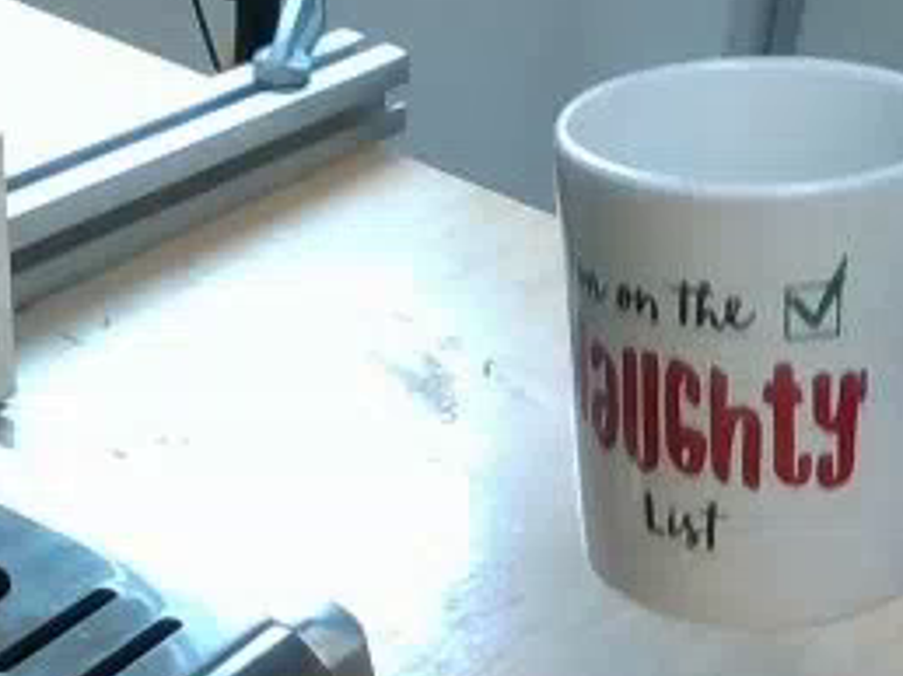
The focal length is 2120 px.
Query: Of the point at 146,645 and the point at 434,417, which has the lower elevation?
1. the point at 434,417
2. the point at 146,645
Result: 1
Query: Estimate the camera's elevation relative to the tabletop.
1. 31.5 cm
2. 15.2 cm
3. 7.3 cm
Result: 1
